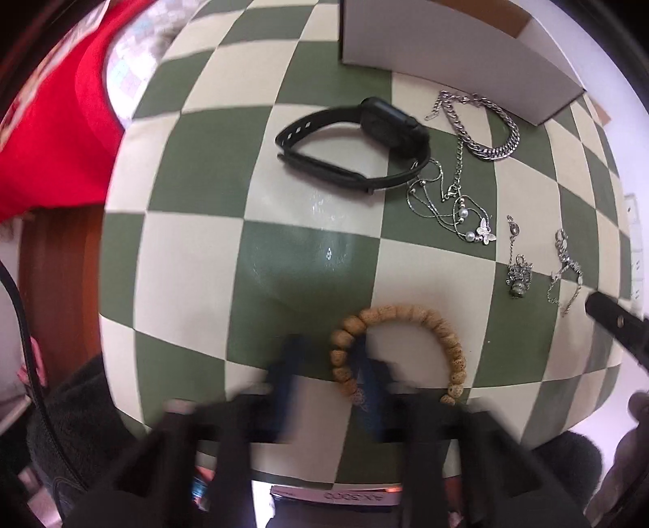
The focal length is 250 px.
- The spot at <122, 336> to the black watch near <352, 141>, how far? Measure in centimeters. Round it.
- 19 centimeters
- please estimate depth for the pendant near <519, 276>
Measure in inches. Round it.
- 5 inches
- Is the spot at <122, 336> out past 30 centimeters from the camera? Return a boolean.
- false
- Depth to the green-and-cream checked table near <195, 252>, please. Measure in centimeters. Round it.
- 12 centimeters
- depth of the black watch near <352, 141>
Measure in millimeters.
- 122 millimeters
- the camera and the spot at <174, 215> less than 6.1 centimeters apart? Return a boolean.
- false
